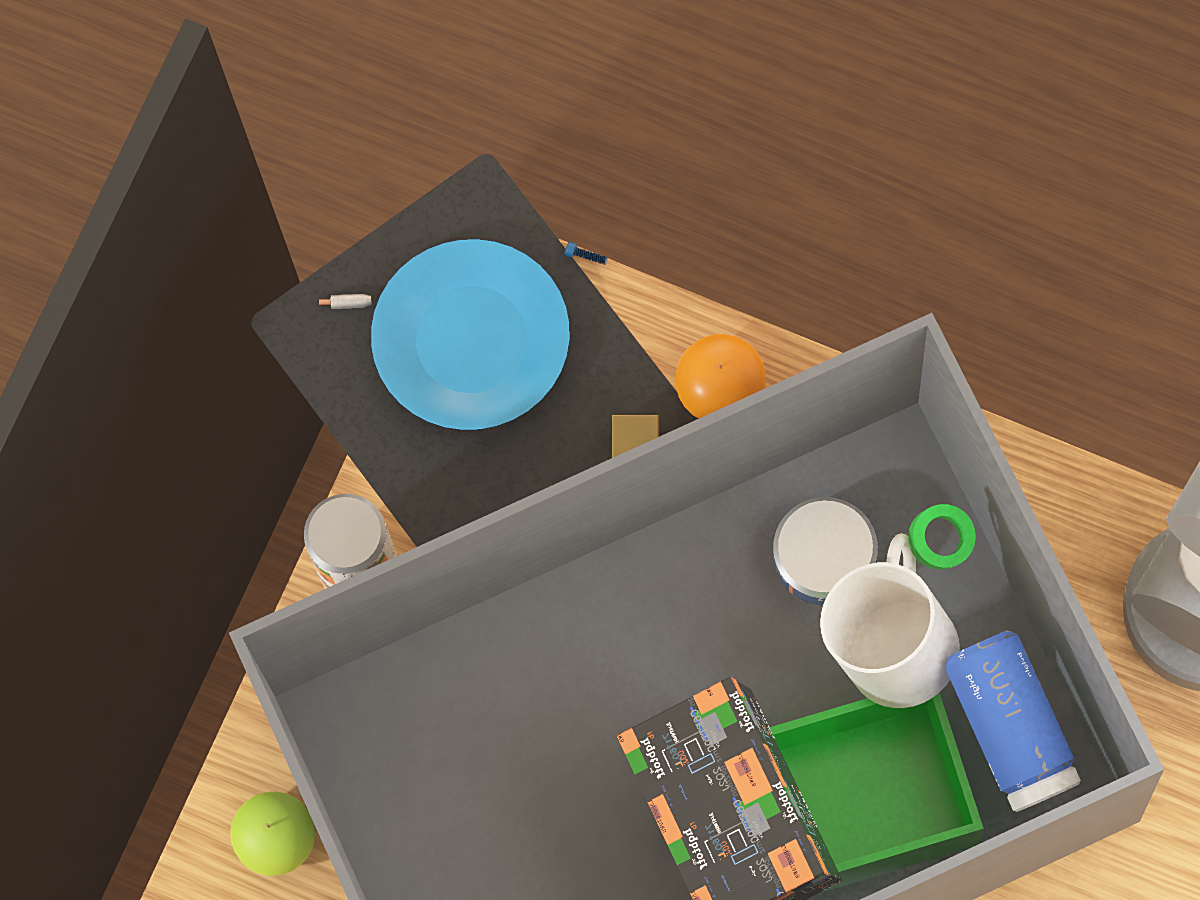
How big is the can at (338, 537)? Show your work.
True span: about 6.4 cm
Endpoints: (308, 551), (382, 517)
Apparent span = sqrt((382 - 308)^2 + (551 - 517)^2) = 81 px
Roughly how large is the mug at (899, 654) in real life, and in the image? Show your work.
True span: about 11.8 cm
Endpoints: (855, 569), (923, 701)
Apparent span = sqrt((923 - 855)^2 + (701 - 569)^2) = 148 px
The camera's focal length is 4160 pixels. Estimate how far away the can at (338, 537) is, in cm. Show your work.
Distance from the camera = focal length * true span / apparent span = 4160 * 6.4 / 81 = 328.7 cm
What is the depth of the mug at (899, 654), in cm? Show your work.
Distance from the camera = focal length * true span / apparent span = 4160 * 11.8 / 148 = 331.7 cm
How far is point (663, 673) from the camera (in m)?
3.399
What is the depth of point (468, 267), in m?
3.490
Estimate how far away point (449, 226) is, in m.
3.512
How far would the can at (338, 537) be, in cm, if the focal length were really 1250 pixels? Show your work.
Distance from the camera = focal length * true span / apparent span = 1250 * 6.4 / 81 = 98.8 cm
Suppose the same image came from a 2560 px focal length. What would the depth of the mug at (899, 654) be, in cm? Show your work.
Distance from the camera = focal length * true span / apparent span = 2560 * 11.8 / 148 = 204.1 cm
